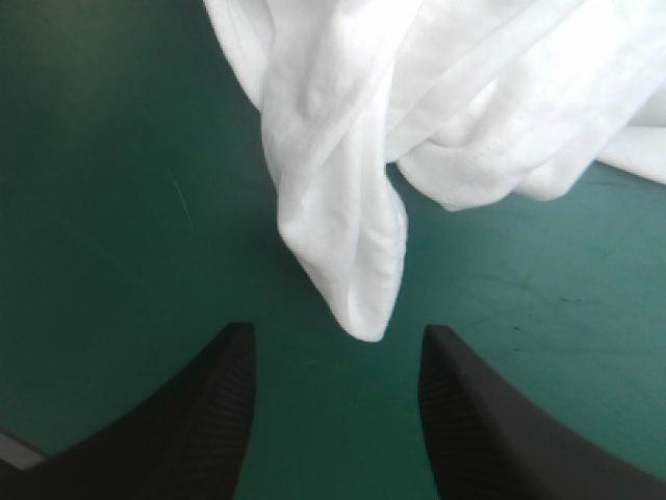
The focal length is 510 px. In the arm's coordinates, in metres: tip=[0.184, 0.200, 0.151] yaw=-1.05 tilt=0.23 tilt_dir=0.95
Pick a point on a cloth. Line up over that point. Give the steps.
Cloth: pixel (491, 98)
Going straight down, the gripper lands at: (350, 296)
Offset right in the image ~ 0.043 m
Offset up in the image ~ 0.067 m
Image right, in the arm's axes = (cos(yaw), sin(yaw)) = (cos(-1.05), sin(-1.05)) = (0.498, -0.867)
Image up, in the arm's axes = (-sin(yaw), cos(yaw)) = (0.867, 0.498)
Move = offset right * image right + offset up * image up = 0.043 * (0.498, -0.867) + 0.067 * (0.867, 0.498) = (0.080, -0.004) m
New position = tip + move = (0.184, 0.200) + (0.080, -0.004) = (0.264, 0.196) m
Length of the move = sqrt(0.080**2 + (-0.004)**2) = 0.080 m
Lined up before moving (within 0.02 m)? 0.080 >= 0.02, so no
